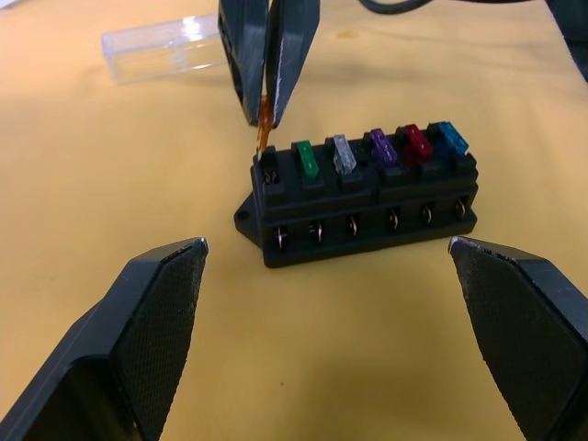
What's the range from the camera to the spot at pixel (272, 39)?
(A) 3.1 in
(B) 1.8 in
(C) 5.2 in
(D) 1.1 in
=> (C) 5.2 in
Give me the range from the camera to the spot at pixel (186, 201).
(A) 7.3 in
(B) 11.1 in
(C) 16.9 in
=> (A) 7.3 in
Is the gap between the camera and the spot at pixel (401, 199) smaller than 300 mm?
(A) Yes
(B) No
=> (A) Yes
